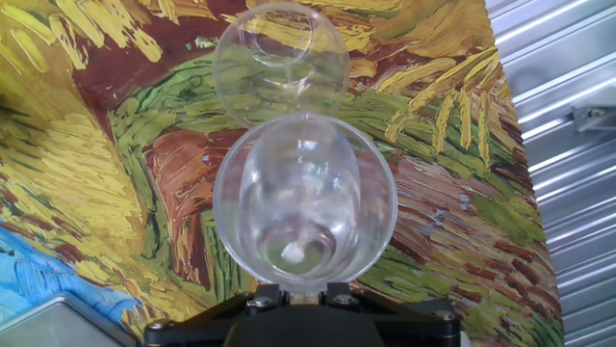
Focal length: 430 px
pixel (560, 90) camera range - 37 cm
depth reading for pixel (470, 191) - 41 cm
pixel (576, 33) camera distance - 34 cm
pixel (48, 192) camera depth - 37 cm
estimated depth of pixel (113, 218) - 39 cm
